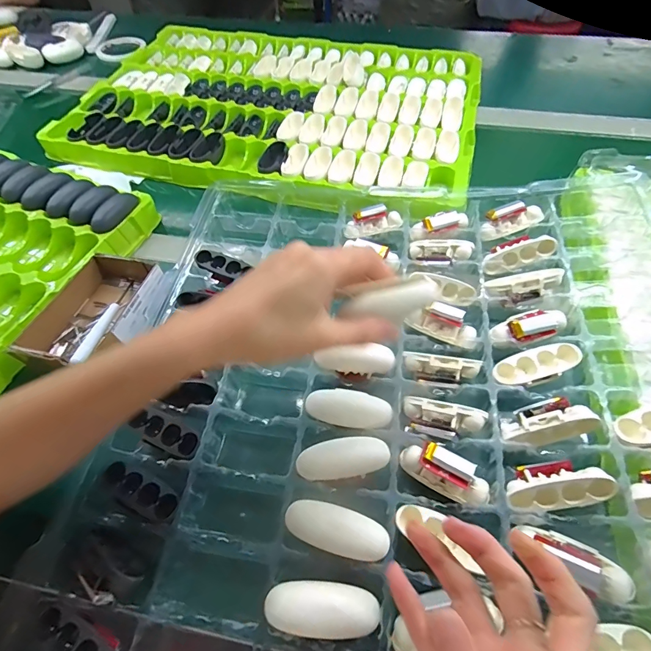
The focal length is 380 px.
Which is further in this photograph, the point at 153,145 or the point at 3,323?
the point at 153,145

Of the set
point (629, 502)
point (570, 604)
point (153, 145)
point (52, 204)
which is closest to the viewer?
point (570, 604)

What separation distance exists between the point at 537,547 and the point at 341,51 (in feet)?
2.536

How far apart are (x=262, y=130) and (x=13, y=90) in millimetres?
455

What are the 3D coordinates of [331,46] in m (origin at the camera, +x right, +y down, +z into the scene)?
(0.010, -0.495, 0.682)

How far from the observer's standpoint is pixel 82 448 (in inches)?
9.43

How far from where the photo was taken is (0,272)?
377 millimetres

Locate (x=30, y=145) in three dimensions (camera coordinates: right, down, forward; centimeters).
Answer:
(-49.4, -30.2, 64.3)

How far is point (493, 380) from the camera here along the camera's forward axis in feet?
0.979

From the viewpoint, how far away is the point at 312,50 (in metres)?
0.683

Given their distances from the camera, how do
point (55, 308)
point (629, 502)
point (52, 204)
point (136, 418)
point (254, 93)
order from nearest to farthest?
point (629, 502) → point (136, 418) → point (55, 308) → point (52, 204) → point (254, 93)

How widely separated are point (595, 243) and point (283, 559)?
40.9 centimetres

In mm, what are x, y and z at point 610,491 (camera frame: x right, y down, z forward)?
(182, 106, 245)

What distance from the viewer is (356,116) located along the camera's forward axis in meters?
0.559

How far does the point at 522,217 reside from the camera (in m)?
0.397

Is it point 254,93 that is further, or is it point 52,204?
point 254,93

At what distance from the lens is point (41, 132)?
53.6cm

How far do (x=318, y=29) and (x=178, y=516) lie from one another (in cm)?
212.1

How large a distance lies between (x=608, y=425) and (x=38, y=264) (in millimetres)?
538

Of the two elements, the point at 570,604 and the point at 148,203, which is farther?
the point at 148,203

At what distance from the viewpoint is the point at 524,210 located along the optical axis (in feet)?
1.294

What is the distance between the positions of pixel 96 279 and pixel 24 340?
3.45 inches

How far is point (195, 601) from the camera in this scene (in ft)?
0.895
